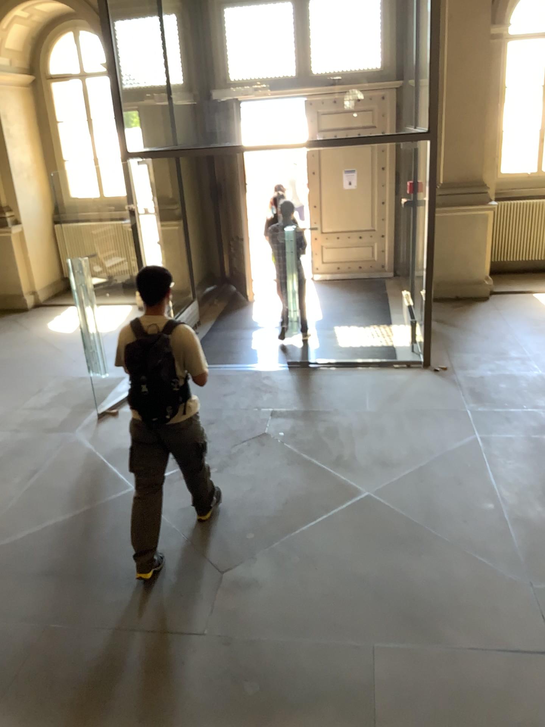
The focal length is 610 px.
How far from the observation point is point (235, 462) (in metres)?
4.98

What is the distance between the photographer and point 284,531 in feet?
13.3

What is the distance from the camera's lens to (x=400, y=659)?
9.92 feet

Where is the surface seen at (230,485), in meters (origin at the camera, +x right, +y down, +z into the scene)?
(-0.32, 0.99, 4.64)

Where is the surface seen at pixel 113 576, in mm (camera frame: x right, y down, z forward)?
(-964, 1349, 3717)

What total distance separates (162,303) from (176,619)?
1.76 metres

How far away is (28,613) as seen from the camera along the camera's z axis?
3.47 m

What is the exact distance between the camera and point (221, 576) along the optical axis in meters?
3.66

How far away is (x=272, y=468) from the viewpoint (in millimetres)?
4836

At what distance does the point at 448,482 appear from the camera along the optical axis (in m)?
4.41

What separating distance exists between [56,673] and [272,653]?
3.59ft

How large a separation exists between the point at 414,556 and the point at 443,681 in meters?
0.90

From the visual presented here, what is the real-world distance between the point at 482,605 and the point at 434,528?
692 mm

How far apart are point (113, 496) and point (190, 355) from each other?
66.3 inches

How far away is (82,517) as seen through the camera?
14.2 ft

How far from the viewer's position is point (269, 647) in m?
3.14

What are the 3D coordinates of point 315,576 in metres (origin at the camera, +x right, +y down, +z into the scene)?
(0.26, 1.31, 3.61)
